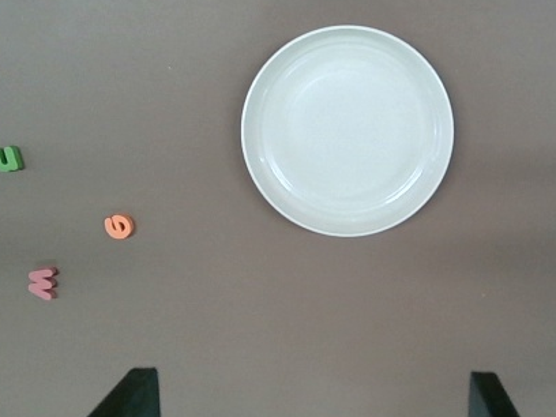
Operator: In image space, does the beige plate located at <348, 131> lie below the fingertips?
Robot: No.
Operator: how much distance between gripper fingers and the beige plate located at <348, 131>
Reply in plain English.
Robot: Approximately 0.368 m.
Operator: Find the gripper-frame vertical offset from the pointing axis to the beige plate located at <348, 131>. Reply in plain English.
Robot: It's 0.077 m up.
